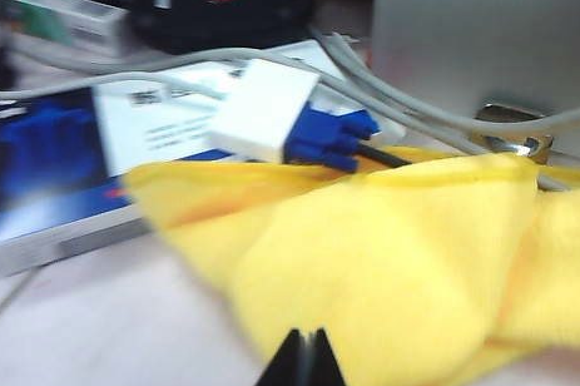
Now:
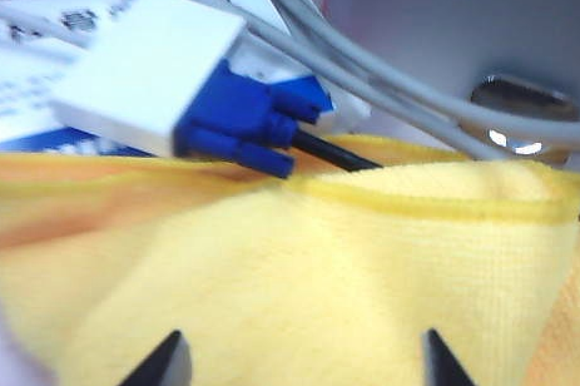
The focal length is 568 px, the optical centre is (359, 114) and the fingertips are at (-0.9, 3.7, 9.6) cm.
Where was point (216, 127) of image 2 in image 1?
[307, 142]
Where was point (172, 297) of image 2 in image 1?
[290, 245]
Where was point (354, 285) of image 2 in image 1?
[401, 232]
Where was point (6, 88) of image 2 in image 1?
[171, 128]
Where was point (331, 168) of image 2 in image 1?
[382, 166]
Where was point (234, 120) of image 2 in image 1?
[318, 138]
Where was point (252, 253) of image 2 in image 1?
[337, 217]
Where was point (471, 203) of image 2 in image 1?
[469, 174]
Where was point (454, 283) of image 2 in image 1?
[461, 224]
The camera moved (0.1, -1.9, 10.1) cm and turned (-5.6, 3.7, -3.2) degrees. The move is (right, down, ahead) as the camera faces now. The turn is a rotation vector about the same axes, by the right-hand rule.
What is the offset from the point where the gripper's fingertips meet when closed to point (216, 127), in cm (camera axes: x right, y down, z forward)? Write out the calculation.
Same point in image 1: (307, 142)
Lens distortion: small
Corrected for the turn = (307, 142) rotated by (5.6, -3.7, 3.2) degrees = (270, 82)
Parallax in x = 270 - 216 = 54 px
Pixels from centre = 270 - 359 = -89 px
Depth = (focal length × move right - pixels from centre × move ahead) / parallax = (568 × 0.1 - (-89) × 10.1) / 54 = (56.8 - (-898.9)) / 54 = 955.7 / 54 = 17.7 cm
Right of the camera = (x - centre x) × depth / focal length = (216 - 359) × 17.7 / 568 = -4.5 cm
Down from the camera = (y - centre y) × depth / focal length = (127 - 114) × 17.7 / 568 = 0.4 cm
Offset = (right, down, depth) - fingertips = (-4.5, 0.4, 17.7) - (-0.9, 3.7, 9.6) = (-3.6, -3.3, 8.1) cm
If I closed now, would that point be between the fingertips? no
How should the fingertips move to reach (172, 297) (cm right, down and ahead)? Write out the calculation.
Same point in image 1: (290, 245)
Lens distortion: small
Corrected for the turn = (290, 245) rotated by (5.6, -3.7, 3.2) degrees = (248, 184)
Parallax in y = 184 - 297 = -113 px
Pixels from centre = 184 - 114 = 70 px
Depth = (focal length × move down - pixels from centre × move ahead) / parallax = (568 × (-1.9) - 70 × 10.1) / (-113) = (-1079.2 - 707) / (-113) = -1786.2 / (-113) = 15.8 cm
Right of the camera = (x - centre x) × depth / focal length = (172 - 359) × 15.8 / 568 = -5.2 cm
Down from the camera = (y - centre y) × depth / focal length = (297 - 114) × 15.8 / 568 = 5.1 cm
Offset = (right, down, depth) - fingertips = (-5.2, 5.1, 15.8) - (-0.9, 3.7, 9.6) = (-4.3, 1.4, 6.2) cm
If I closed now, would that point be between the fingertips? no
